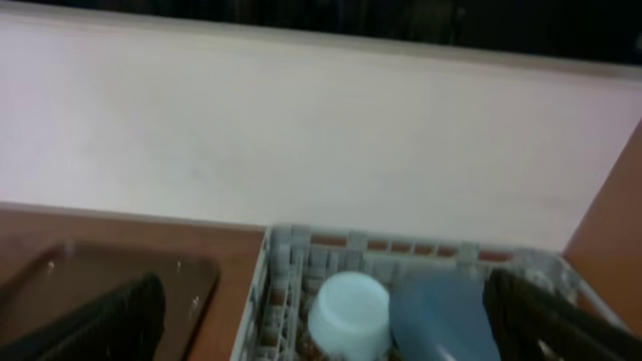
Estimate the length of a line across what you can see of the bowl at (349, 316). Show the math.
Physical size: about 10.3 cm
Edge pixels: (308, 316), (388, 316)
Size in the image = 388 - 308 = 80 px
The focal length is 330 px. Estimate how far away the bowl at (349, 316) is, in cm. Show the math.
Distance from the camera = focal length * physical size / size in the image = 330 * 10.3 / 80 = 42.5 cm
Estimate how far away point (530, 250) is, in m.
0.542
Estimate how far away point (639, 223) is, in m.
0.543
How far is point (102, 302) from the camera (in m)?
0.072
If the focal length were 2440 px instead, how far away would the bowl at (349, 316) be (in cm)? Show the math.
Distance from the camera = focal length * physical size / size in the image = 2440 * 10.3 / 80 = 314.1 cm
